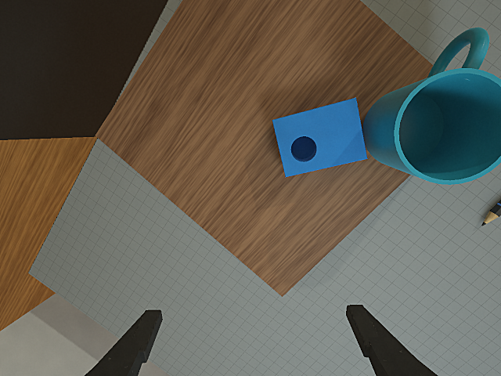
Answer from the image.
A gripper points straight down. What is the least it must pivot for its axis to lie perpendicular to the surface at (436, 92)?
About 90°
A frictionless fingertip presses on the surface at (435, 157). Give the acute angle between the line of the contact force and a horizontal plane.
About 0°
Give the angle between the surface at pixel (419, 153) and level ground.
About 0°
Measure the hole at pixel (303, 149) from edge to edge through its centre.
About 0.9 in
